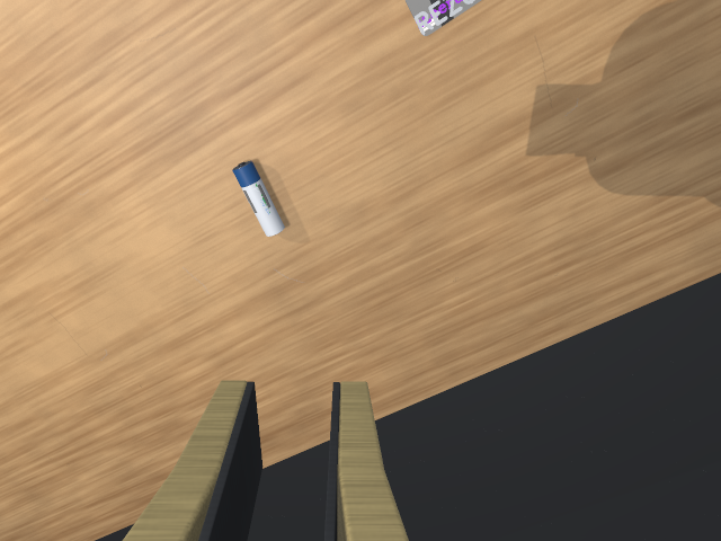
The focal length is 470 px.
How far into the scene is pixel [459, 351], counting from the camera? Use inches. 15.1
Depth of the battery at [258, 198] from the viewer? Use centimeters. 30.6
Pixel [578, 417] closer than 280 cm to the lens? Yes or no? yes
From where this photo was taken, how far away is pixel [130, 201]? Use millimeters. 318
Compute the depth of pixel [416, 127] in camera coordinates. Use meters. 0.301
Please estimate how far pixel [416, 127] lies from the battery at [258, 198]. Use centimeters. 11.3
